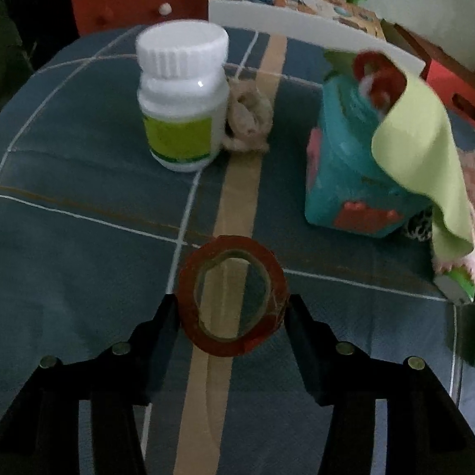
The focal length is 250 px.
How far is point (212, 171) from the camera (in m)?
0.182
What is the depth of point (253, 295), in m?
0.149
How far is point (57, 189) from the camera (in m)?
0.165
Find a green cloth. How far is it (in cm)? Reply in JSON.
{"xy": [413, 146], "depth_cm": 8.6}
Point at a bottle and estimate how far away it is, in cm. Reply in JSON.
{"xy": [184, 88], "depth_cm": 11.7}
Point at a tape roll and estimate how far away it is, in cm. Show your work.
Pixel: (225, 247)
Edges: (181, 325), (279, 266)
Apparent size = √((279 - 181)² + (325 - 266)²) = 114 px
Actual size ≈ 5.3 cm
Distance from the camera = focal length · actual size / apparent size = 250 · 5.3 / 114 = 11.6 cm
